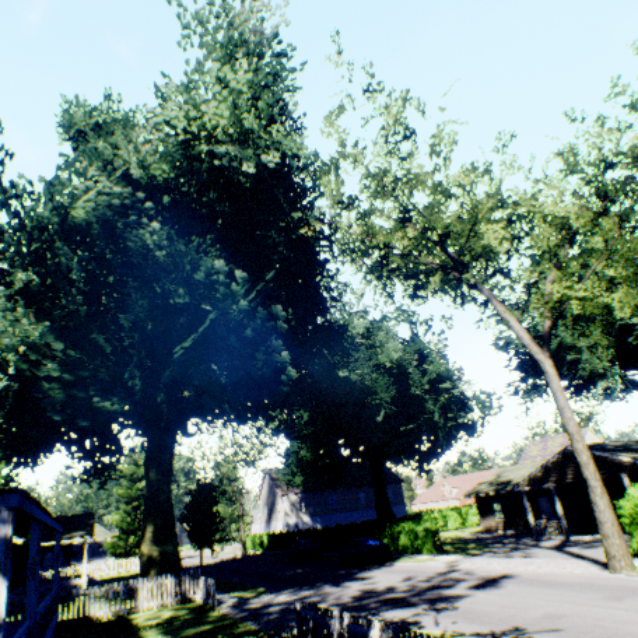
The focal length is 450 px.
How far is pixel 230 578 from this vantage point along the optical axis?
3164 cm

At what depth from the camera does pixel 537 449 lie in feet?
247

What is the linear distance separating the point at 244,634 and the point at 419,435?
42.7 metres

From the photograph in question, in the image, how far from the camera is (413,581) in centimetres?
2078

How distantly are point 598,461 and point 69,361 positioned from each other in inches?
1261

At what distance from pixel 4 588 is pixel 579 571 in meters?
20.6

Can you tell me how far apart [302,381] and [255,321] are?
965 cm

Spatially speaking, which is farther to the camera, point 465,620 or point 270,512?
point 270,512

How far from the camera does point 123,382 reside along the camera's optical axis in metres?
21.3

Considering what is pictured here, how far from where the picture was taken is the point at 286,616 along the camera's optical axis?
53.5ft

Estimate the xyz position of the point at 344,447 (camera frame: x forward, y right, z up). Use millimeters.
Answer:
(52252, 3004, -15402)

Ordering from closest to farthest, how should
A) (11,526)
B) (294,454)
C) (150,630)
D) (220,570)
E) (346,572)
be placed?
(11,526), (150,630), (346,572), (220,570), (294,454)

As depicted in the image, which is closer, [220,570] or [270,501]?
[220,570]

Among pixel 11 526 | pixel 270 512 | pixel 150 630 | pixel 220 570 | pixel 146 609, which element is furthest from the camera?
pixel 270 512

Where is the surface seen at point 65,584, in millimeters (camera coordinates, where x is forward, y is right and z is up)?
(35115, -21540, -22512)

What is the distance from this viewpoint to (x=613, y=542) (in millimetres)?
17263

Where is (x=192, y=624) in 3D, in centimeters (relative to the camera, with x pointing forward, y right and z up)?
(1714, -522, -1261)

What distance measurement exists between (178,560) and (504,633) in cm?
1946

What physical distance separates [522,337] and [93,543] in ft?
205

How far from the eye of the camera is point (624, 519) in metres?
19.9

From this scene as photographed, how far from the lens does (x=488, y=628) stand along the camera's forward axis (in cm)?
1198

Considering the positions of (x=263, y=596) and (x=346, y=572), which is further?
(x=346, y=572)

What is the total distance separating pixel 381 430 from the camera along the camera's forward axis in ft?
187
